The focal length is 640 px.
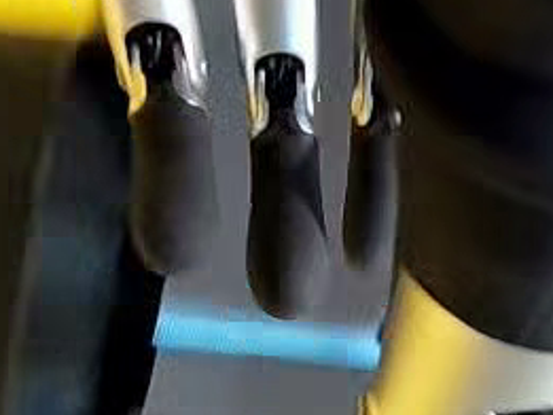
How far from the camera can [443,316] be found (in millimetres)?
70

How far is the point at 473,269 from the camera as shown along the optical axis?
0.064m

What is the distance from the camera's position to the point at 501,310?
0.066 meters

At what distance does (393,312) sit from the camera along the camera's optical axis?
8.0 cm

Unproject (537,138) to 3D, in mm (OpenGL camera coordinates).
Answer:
(23, 6, -55)

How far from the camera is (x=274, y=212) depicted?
5.74 inches

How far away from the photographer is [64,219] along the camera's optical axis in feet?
0.724

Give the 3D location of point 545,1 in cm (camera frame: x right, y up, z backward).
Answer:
(2.1, 1.6, -4.9)

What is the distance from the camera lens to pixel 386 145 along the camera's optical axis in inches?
5.79

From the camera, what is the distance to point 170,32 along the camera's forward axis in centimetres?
13.9

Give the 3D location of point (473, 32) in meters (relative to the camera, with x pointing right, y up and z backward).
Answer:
(0.017, 0.015, -0.055)

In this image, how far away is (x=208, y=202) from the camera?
14.1cm
